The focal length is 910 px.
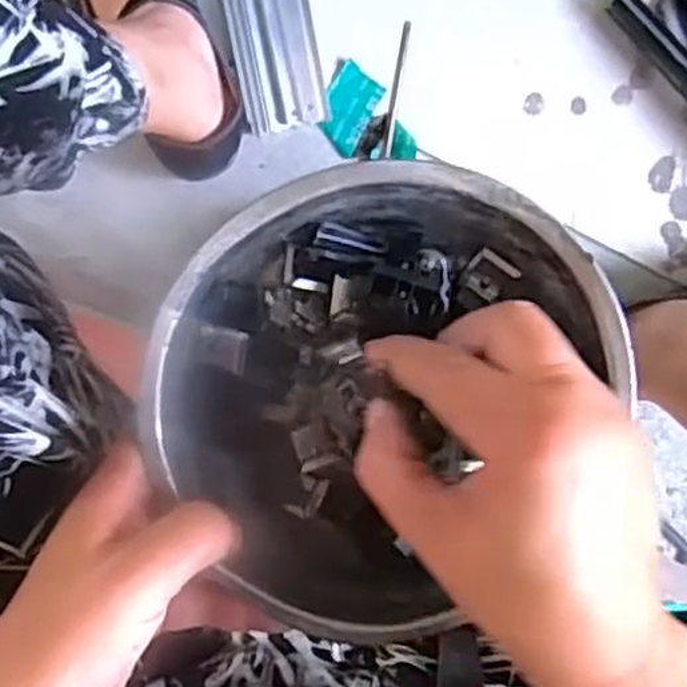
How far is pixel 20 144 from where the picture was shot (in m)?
0.435

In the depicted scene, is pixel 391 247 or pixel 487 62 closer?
pixel 391 247

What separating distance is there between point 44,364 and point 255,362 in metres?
0.085

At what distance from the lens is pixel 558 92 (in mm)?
754

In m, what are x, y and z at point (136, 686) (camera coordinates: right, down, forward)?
(-0.084, 0.138, 0.371)

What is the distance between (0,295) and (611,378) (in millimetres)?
242

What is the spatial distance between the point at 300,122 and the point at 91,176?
174 millimetres

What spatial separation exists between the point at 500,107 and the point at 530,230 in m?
0.452

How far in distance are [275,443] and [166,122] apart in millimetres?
302

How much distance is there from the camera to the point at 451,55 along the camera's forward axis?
76.0 centimetres

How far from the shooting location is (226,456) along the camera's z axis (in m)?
0.383

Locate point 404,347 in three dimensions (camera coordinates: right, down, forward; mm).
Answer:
(22, 1, 323)

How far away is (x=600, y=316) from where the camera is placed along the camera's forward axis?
1.140 feet

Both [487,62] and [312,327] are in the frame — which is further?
[487,62]

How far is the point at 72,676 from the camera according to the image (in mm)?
301

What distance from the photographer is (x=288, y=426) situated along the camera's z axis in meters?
0.391

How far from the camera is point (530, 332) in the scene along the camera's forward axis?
0.307m

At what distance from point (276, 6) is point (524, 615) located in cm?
56.0

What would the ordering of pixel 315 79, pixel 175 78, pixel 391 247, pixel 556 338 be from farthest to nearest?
pixel 315 79 > pixel 175 78 > pixel 391 247 > pixel 556 338

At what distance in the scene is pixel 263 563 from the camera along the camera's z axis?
1.227 feet

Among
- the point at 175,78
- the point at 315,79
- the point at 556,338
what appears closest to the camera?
the point at 556,338

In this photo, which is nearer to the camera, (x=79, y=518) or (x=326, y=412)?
(x=79, y=518)

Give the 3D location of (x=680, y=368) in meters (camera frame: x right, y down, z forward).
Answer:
(0.240, 0.018, 0.651)
